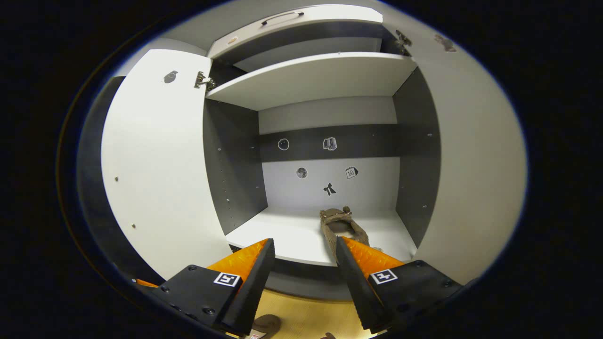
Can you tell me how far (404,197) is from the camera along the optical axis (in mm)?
370

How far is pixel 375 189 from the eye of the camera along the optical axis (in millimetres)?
460

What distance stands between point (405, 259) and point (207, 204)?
0.48 metres

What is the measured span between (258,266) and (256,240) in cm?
31.2

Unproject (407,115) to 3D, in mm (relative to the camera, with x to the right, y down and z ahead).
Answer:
(271, -172, 292)

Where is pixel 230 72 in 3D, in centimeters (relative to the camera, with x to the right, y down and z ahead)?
(-24.9, -39.3, 35.7)

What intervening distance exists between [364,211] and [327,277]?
0.949 feet

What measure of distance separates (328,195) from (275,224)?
21.3 cm

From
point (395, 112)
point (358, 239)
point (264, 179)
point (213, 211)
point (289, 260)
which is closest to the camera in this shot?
point (358, 239)

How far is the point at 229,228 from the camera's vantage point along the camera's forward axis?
1.253 feet

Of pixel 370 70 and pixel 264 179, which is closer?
pixel 370 70

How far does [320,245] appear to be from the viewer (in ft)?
1.06

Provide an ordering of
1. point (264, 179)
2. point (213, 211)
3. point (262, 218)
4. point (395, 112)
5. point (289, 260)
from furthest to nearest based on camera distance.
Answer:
point (264, 179) → point (262, 218) → point (395, 112) → point (213, 211) → point (289, 260)

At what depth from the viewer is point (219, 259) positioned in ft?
0.98

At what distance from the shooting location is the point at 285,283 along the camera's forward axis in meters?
0.34

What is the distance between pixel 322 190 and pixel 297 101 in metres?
0.37

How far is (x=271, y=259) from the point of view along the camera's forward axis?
115 mm

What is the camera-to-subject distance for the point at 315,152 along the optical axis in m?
0.50

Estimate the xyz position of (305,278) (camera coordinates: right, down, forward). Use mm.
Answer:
(11, 379, 369)

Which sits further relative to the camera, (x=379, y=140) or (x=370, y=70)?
(x=379, y=140)

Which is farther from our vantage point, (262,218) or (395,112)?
(262,218)

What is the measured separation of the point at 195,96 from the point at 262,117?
1.006ft

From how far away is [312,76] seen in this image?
28.8 cm
